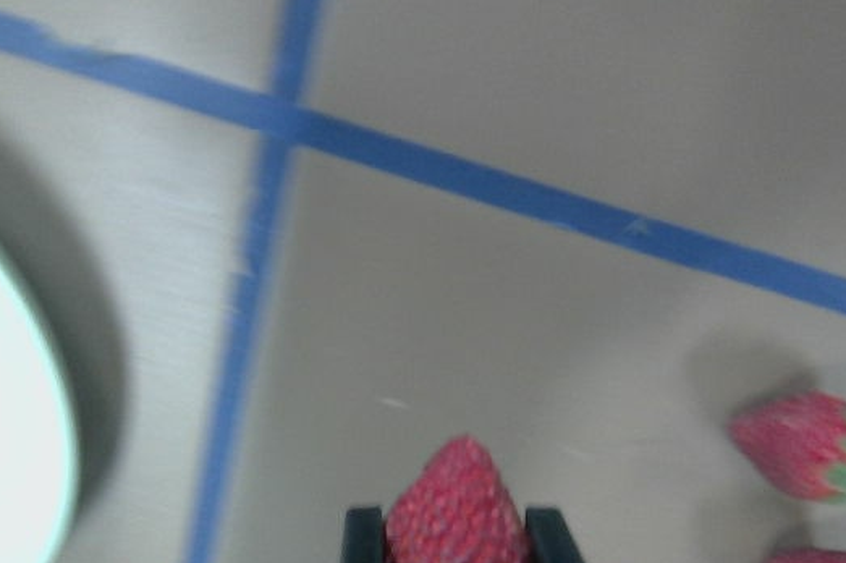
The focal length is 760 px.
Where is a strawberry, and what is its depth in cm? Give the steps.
Position in the image: (458, 554)
Opposite edges: (385, 548), (529, 548)
Size in the image = 529 - 385 = 144 px
Physical size: about 2.7 cm
Distance from the camera = focal length * physical size / size in the image = 760 * 2.7 / 144 = 14.2 cm
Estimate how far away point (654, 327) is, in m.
0.24
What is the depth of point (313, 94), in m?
0.21
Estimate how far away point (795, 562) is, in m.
0.26
